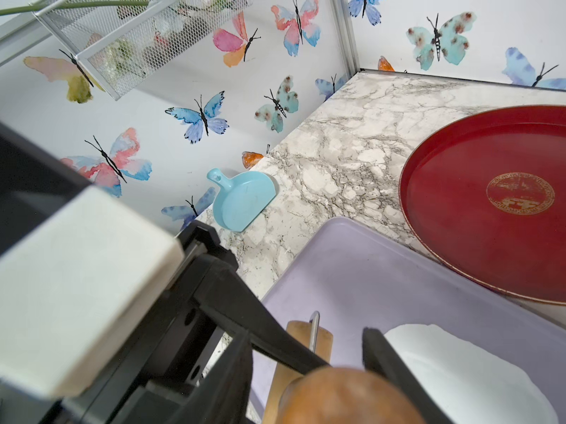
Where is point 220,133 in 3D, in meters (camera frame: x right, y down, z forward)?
(-0.159, -0.192, 0.636)

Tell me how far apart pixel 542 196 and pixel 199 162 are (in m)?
0.666

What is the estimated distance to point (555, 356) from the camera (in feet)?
0.676

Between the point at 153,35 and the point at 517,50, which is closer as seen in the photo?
the point at 153,35

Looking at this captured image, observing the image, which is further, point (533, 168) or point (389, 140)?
point (389, 140)

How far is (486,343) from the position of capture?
0.766 ft

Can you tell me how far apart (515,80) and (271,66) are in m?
0.538

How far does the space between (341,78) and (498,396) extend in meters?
0.773

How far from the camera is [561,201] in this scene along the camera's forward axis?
0.270m

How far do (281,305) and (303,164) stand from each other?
301mm

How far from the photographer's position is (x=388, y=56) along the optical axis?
2.031 ft

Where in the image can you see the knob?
(346,395)

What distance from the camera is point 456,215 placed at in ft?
1.054

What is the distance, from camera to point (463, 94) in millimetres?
455

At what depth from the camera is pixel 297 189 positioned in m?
0.507

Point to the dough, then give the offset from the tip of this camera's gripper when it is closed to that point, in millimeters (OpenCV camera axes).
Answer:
[455, 370], offset (172, 104, 138)

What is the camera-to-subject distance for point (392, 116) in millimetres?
511

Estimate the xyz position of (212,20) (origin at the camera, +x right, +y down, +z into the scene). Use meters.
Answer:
(-0.112, -0.288, 0.391)

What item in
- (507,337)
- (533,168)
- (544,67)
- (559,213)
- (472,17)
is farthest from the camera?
(472,17)
